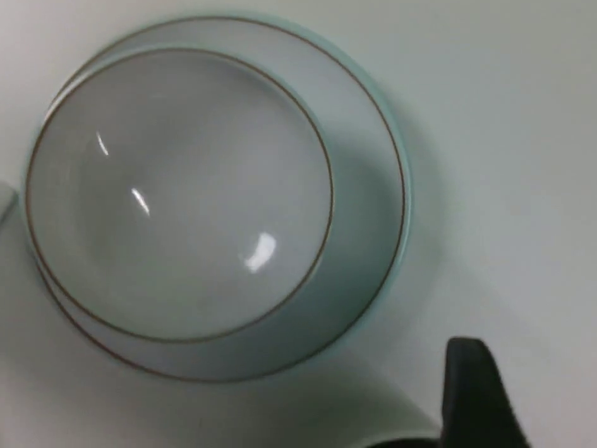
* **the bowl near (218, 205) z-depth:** 276 millimetres
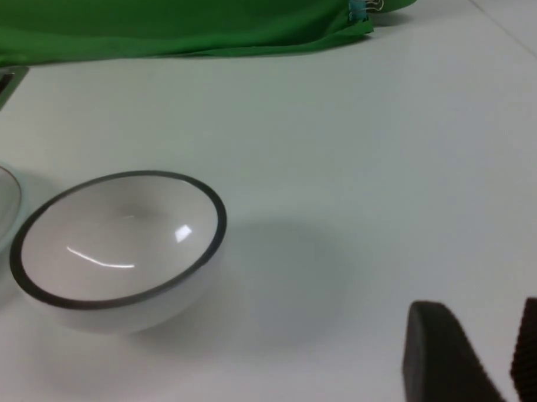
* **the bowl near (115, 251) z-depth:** 321 millimetres
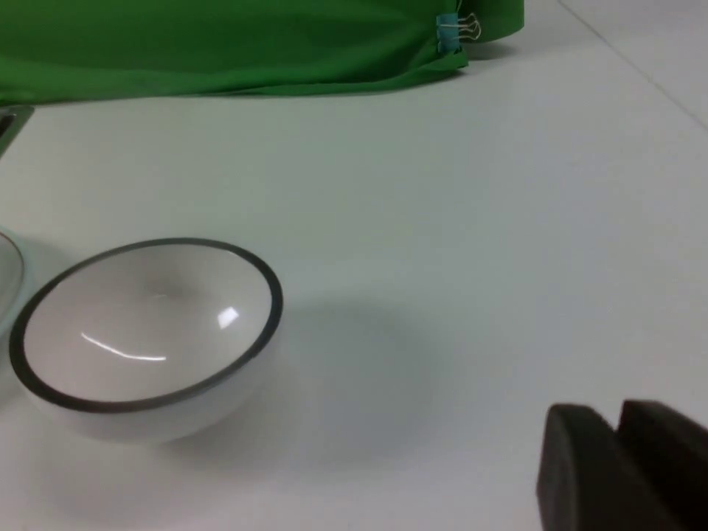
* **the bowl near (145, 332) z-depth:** 324 millimetres
